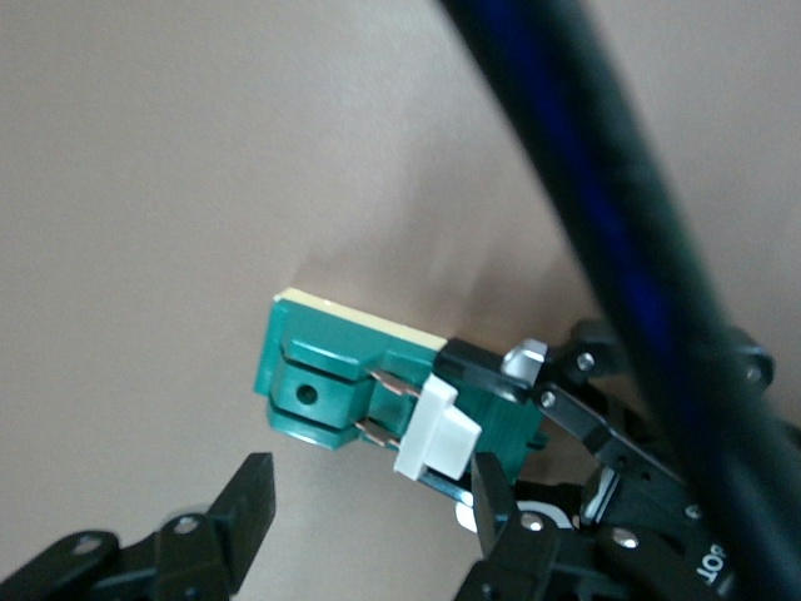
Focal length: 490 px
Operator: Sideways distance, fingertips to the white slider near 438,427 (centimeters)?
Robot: 2.4 centimeters to the right
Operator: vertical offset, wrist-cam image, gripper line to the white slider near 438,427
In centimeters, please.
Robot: 1.3 centimeters up
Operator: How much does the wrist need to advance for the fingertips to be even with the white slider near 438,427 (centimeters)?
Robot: ~1.2 centimeters
